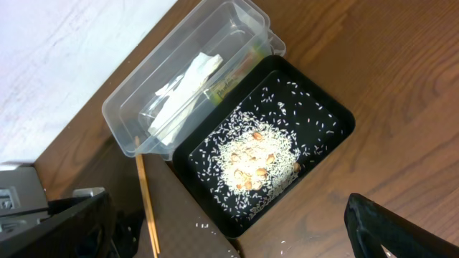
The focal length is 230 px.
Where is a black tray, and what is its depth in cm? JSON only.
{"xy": [319, 110], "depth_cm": 38.7}
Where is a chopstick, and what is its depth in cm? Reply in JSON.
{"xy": [147, 192], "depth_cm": 47.2}
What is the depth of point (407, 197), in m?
0.323
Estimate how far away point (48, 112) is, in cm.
54.8
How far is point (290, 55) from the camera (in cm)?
42.4
